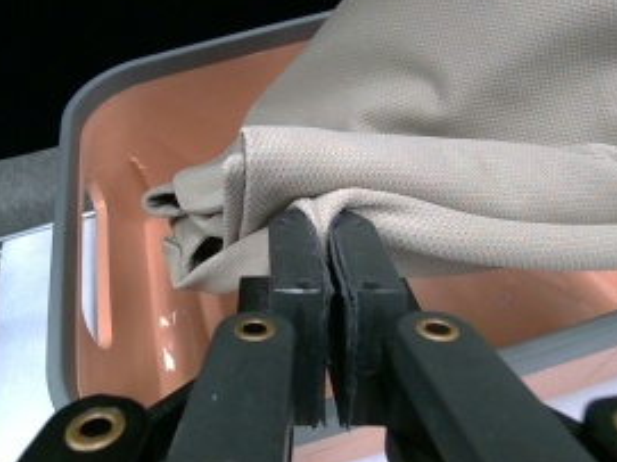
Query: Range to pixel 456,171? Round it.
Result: around 12 cm
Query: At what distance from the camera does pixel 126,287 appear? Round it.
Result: around 23 cm
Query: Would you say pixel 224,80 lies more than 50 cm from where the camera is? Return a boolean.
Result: false
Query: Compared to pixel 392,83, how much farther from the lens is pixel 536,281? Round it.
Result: around 9 cm
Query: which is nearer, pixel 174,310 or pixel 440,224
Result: pixel 440,224
